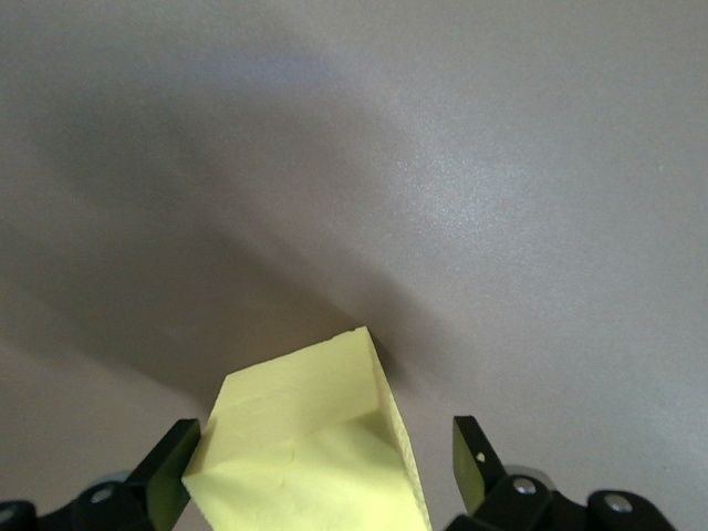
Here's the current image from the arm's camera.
How far off is the spot at x=45, y=173 from whoever took this picture? [millimeters] Reply in plain English.
Answer:
The depth is 157 mm.
Of the two, the spot at x=448, y=240 and the pale yellow block at x=299, y=443, which one is farther back? Reply in plain English.
Answer:
The farther one is the spot at x=448, y=240.
Distance of the spot at x=179, y=295 relative to the spot at x=383, y=293? [millimeters] Reply in plain English.
Answer:
~82 mm
What's the straight distance from the spot at x=269, y=457 over to the pale yellow block at x=299, y=443? [millimeters] Reply in plain English.
Answer:
Looks like 10 mm.
Between the spot at x=269, y=457 and the spot at x=383, y=293, which is at greater depth? Reply in plain English.
Answer:
The spot at x=383, y=293 sits farther back.
What distance is there between the spot at x=448, y=240 and the spot at x=45, y=173? [millimeters] Reply in plain English.
Answer:
Somewhere around 154 mm.
which of the spot at x=179, y=295 and the spot at x=431, y=492 does the camera see from farther away
Reply in plain English.
Answer:
The spot at x=431, y=492 is farther.
Report the depth value at the spot at x=601, y=245. [millimeters] Reply in plain English.
Answer:
The depth is 173 mm.
